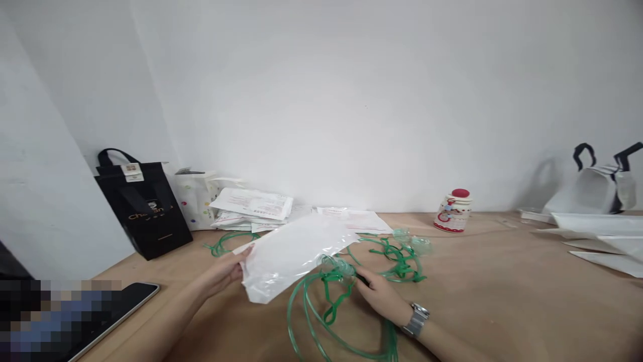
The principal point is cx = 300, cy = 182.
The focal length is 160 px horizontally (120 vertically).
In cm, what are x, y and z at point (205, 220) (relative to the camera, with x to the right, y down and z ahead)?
(-32.5, 17.3, 54.3)

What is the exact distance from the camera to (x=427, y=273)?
0.36m

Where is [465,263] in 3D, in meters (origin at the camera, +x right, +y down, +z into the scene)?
(0.384, 0.254, 0.370)

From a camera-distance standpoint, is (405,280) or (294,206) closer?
(405,280)

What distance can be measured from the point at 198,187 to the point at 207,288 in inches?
14.67

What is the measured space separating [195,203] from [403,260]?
63.8cm

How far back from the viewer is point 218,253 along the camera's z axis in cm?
44.1

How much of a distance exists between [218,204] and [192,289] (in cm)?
30.6

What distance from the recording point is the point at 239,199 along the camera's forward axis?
52.8 centimetres

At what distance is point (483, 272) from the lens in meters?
0.35

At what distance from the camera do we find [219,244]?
47.6cm

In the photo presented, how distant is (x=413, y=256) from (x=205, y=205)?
645mm

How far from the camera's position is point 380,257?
1.361 ft

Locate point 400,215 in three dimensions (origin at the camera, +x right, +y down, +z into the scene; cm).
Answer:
(40.7, 18.1, 64.4)

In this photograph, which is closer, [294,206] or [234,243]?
[234,243]

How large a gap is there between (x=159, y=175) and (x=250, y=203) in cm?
26.0

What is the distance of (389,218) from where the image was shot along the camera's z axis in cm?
62.0

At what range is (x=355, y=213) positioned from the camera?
0.64 meters

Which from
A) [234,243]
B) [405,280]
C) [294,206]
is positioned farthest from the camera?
[294,206]

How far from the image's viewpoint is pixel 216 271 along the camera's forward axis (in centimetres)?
28.0

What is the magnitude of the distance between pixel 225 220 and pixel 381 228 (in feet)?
1.71

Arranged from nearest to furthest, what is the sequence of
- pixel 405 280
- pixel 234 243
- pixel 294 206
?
pixel 405 280
pixel 234 243
pixel 294 206
